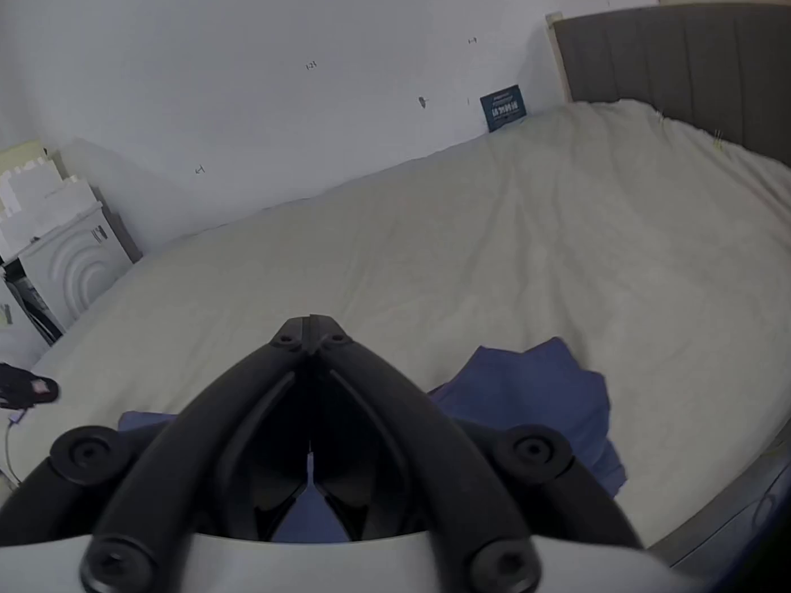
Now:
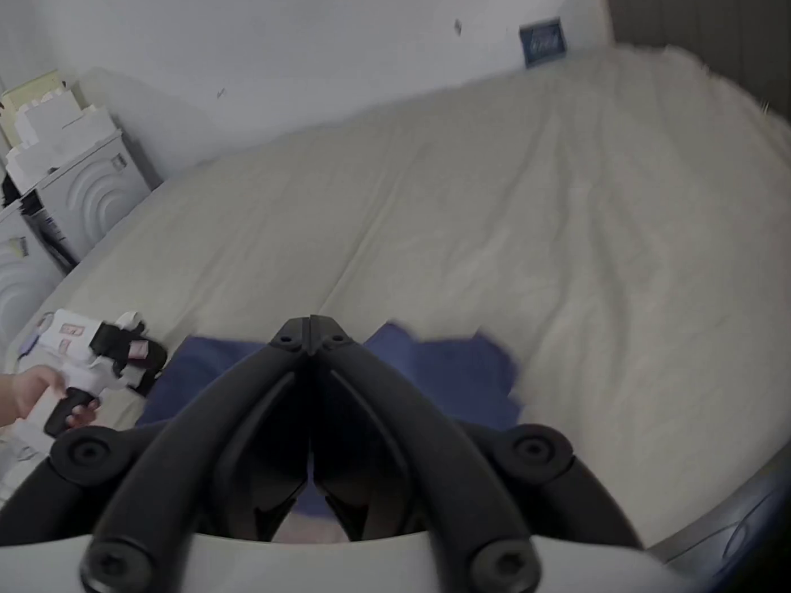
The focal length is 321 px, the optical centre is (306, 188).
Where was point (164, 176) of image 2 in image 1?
[145, 250]
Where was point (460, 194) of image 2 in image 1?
[429, 268]
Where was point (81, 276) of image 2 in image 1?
[67, 348]
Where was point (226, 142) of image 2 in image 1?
[205, 217]
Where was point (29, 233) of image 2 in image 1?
[13, 301]
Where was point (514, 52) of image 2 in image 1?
[477, 120]
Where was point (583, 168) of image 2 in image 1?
[541, 232]
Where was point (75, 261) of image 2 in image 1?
[59, 332]
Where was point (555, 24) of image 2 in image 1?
[514, 89]
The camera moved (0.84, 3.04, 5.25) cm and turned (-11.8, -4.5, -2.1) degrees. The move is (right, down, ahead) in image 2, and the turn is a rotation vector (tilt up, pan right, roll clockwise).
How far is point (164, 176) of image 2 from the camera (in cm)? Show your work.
In image 1: (145, 250)
Lens distortion: too large to triangulate
Depth ≈ 168.1 cm
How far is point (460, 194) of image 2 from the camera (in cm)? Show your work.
In image 1: (429, 268)
Lens distortion: too large to triangulate
Depth ≈ 47.2 cm
